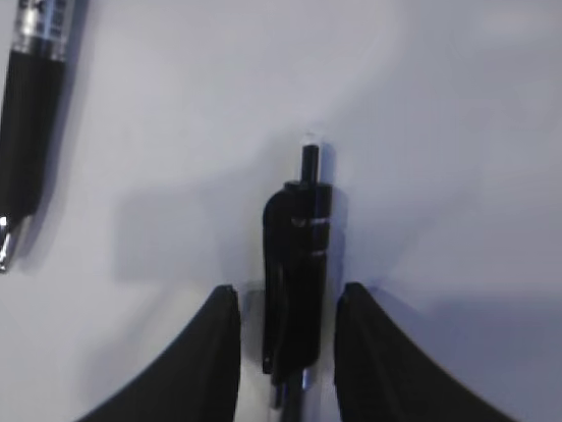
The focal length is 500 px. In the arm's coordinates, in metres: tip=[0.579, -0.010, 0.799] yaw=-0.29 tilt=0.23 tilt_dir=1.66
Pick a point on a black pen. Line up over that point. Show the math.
Black pen: at (293, 274)
Going straight down, the gripper lands at: (285, 298)
Error right in the image ≈ 0.003 m
Error up in the image ≈ 0.008 m
Image right, in the arm's axes = (cos(yaw), sin(yaw)) = (cos(-0.29), sin(-0.29)) = (0.958, -0.286)
Image up, in the arm's axes = (-sin(yaw), cos(yaw)) = (0.286, 0.958)
Move = error right * image right + error up * image up = 0.003 * (0.958, -0.286) + 0.008 * (0.286, 0.958) = (0.005, 0.007) m
New position = tip + move = (0.579, -0.010) + (0.005, 0.007) = (0.584, -0.003) m
Distance to move = sqrt(0.005^2 + 0.007^2) = 0.009 m
Lined up before the move (within 0.02 m)? 0.009 < 0.02, so yes
